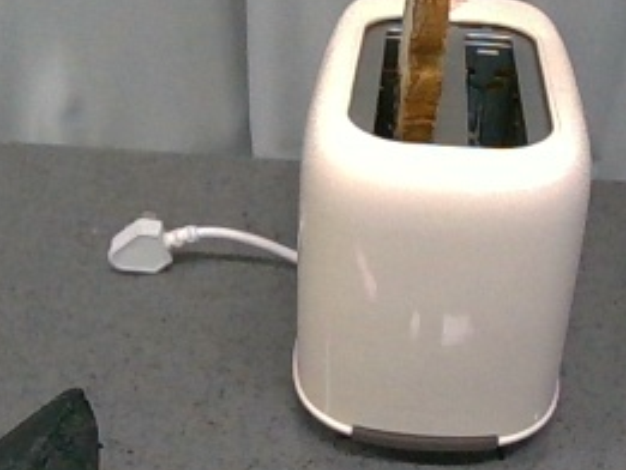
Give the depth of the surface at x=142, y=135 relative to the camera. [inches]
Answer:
Around 29.4 inches.
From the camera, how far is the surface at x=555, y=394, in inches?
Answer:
Around 18.5 inches.
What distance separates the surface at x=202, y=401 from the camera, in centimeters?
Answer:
Around 50.6 centimeters.
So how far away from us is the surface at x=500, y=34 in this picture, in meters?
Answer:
Around 0.503 meters.
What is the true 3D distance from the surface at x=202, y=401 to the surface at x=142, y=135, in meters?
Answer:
Around 0.299 meters.
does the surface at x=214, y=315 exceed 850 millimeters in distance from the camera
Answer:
No.
